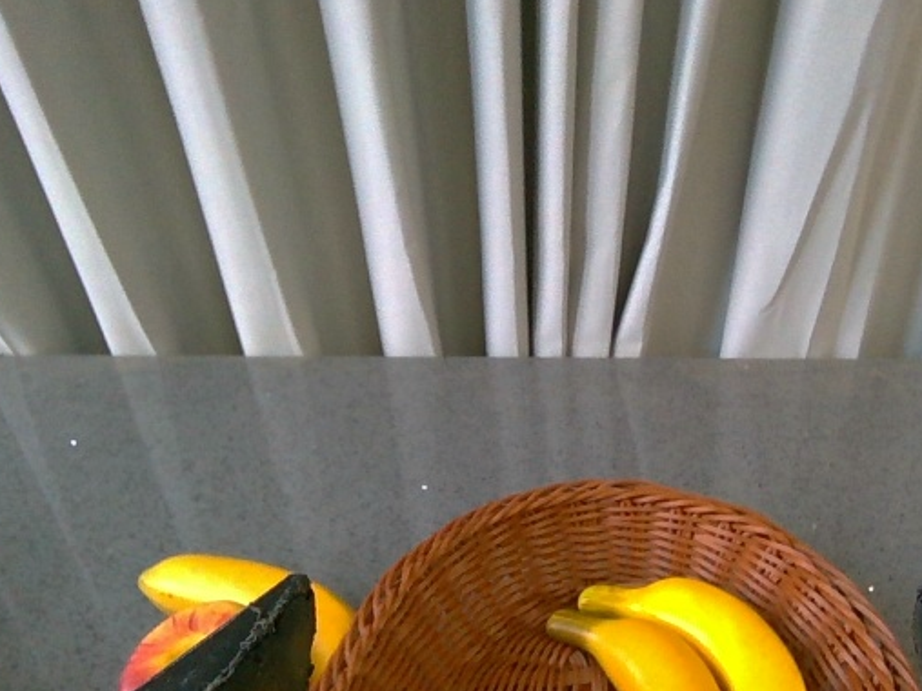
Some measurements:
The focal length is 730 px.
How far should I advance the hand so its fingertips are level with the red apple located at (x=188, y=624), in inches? roughly 6.7 inches
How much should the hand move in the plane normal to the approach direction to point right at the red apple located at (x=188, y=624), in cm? left 18.0 centimetres / down 17.4 centimetres
